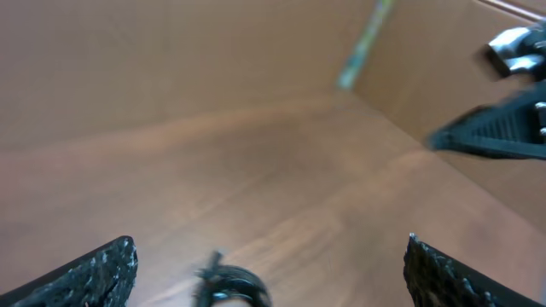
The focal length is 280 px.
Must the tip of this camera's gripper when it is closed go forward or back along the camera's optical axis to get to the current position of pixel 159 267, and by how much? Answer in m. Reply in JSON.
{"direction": "forward", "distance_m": 0.323}

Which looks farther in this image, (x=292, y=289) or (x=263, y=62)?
(x=263, y=62)

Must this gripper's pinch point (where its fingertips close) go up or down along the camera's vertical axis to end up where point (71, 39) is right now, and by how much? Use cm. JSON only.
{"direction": "up", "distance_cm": 22.2}

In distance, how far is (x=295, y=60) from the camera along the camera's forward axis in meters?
0.832

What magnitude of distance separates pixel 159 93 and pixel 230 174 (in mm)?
244

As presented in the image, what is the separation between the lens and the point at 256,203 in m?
0.560

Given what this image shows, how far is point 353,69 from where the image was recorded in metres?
1.071

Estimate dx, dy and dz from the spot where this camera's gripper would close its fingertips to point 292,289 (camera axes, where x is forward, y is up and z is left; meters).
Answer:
(0.356, -0.188, -0.031)

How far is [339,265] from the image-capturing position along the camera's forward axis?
1.667ft

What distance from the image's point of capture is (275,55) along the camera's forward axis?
2.518 feet

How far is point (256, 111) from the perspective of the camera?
799 mm

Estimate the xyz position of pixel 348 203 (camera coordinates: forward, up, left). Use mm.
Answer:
(632, -113, -170)

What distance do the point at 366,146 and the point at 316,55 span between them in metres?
0.327

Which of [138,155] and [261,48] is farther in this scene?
[261,48]

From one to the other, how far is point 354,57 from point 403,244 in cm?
70.5

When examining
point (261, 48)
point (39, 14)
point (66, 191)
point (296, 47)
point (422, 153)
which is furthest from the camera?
point (422, 153)

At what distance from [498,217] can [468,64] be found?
17.29 inches

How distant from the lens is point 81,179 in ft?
1.596

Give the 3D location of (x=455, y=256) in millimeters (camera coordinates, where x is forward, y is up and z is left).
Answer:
(606, -226, -400)

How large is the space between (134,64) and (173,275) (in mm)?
400

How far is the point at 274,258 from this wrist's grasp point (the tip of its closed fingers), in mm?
414

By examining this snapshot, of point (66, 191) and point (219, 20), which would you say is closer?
point (66, 191)

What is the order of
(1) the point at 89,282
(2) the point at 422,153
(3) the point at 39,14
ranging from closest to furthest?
(1) the point at 89,282
(3) the point at 39,14
(2) the point at 422,153

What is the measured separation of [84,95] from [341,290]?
1.935 feet

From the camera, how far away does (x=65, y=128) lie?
536 mm

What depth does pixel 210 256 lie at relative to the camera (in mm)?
453

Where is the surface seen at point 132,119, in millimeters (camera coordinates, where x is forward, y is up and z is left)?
(618, 76, 317)
